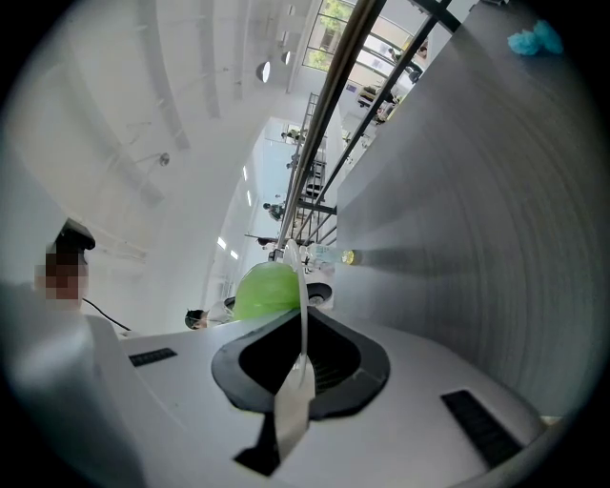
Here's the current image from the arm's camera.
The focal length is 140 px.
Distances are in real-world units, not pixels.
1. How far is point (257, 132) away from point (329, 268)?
about 443.2 centimeters
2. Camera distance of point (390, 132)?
about 43.1 centimeters
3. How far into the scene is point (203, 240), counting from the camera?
about 284.6 centimeters
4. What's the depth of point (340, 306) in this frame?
about 62.2 centimeters
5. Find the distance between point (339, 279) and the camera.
about 68.9 centimeters
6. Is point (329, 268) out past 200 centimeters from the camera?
yes
